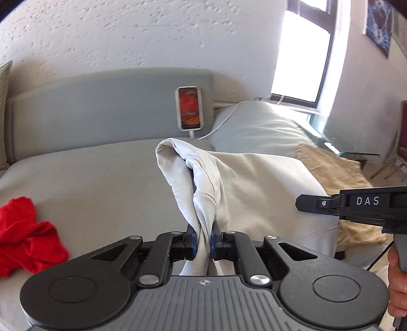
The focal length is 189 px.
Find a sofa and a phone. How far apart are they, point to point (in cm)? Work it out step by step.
Sofa: at (96, 178), depth ≈ 44.0 cm
Phone: at (189, 108), depth ≈ 64.6 cm
Offset in the image plane ≈ 34.0 cm
Depth offset = 64.6 − 44.0 = 20.6 cm
Total distance = √(offset in the image plane² + depth offset²) = √(34.0² + 20.6²) = 39.8 cm
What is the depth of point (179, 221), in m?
0.354
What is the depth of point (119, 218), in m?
0.343
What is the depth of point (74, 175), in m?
0.439
